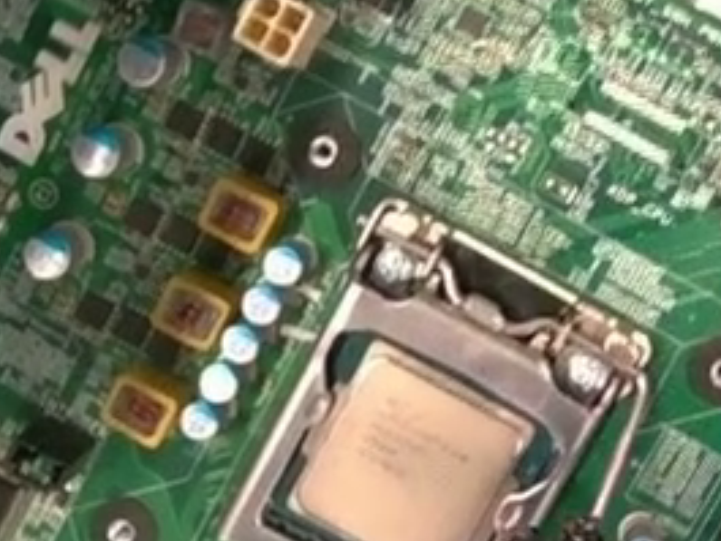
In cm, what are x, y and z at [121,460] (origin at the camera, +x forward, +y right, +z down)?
(19.5, -4.0, 3.2)

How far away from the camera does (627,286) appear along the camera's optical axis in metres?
0.174

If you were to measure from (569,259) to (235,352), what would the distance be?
0.184 ft

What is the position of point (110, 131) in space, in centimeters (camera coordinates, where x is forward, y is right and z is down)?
(17.9, -4.0, -2.3)

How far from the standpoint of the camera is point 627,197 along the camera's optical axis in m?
0.171

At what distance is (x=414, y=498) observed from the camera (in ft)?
0.590

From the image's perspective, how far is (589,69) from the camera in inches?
6.67

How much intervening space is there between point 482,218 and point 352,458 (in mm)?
44

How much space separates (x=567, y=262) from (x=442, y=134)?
29mm

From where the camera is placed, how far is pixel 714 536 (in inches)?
7.00

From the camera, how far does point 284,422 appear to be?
0.183 m

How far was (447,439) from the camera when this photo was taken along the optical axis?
0.177 m

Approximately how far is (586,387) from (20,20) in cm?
11.3

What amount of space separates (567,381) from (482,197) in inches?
1.31

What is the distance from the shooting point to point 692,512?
0.178 m

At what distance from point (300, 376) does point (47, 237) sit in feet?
0.154

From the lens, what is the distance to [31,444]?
0.187 m

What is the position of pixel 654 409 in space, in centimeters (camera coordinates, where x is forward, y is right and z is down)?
(17.6, 4.9, 2.3)
